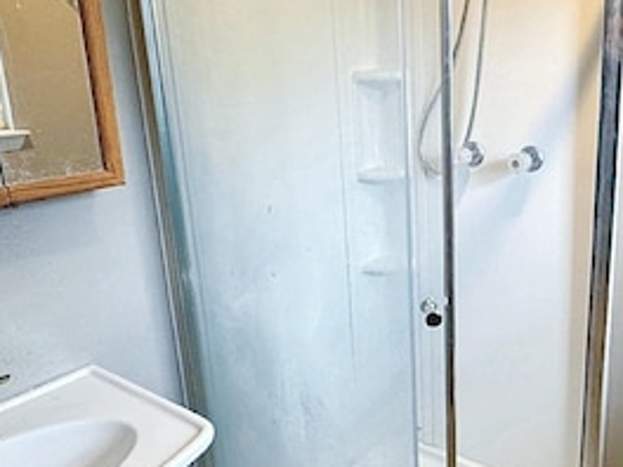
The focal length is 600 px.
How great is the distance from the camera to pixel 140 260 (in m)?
1.58

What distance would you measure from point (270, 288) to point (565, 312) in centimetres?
92

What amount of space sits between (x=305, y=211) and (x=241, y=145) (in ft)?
0.78

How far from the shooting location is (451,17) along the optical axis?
56.7 inches

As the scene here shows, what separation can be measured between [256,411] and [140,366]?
32cm

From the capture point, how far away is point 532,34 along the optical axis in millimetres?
1642

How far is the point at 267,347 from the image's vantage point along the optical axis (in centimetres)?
169

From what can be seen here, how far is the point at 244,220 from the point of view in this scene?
1.62 meters

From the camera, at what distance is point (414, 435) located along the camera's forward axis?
60.7 inches

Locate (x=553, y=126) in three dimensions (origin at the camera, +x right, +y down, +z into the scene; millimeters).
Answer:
(725, -322, 1675)

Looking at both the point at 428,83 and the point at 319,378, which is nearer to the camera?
the point at 428,83

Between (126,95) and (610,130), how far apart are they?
1.23 m

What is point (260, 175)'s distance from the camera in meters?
1.63

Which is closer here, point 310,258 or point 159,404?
point 159,404

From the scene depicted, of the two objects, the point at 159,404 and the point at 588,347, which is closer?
the point at 159,404

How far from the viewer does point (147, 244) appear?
1.59m

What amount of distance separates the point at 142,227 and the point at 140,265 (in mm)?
92

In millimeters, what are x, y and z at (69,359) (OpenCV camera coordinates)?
(-511, 279, 1509)

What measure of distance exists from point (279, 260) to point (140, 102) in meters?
0.51

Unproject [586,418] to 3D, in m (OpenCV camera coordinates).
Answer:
(0.88, 0.59, 1.79)

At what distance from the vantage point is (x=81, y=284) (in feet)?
4.90
